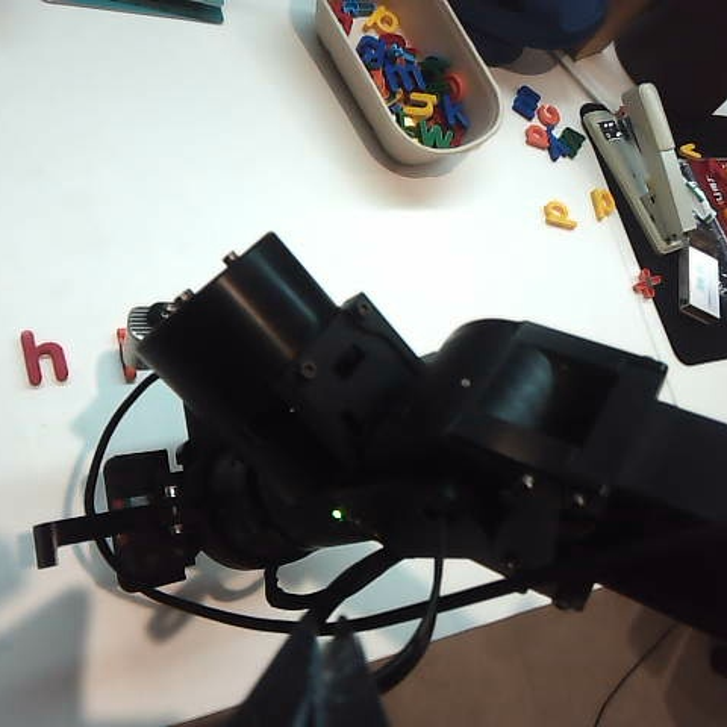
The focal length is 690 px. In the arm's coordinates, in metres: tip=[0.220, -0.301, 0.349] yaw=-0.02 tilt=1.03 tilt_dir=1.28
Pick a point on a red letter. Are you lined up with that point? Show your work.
Red letter: pixel (49, 349)
Going straight down, the gripper lands at: (111, 691)
Offset right in the image ≈ -0.069 m
Offset up in the image ≈ 0.176 m
Image right, in the arm's axes = (cos(yaw), sin(yaw)) = (cos(-0.02), sin(-0.02)) = (1.000, -0.020)
Image up, in the arm's axes = (-sin(yaw), cos(yaw)) = (0.020, 1.000)
Move = offset right * image right + offset up * image up = -0.069 * (1.000, -0.020) + 0.176 * (0.020, 1.000) = (-0.065, 0.177) m
New position = tip + move = (0.220, -0.301) + (-0.065, 0.177) = (0.155, -0.124) m
Distance to move = sqrt((-0.065)^2 + 0.177^2) = 0.189 m
Lined up (within 0.02 m)? 0.189 >= 0.02, so no
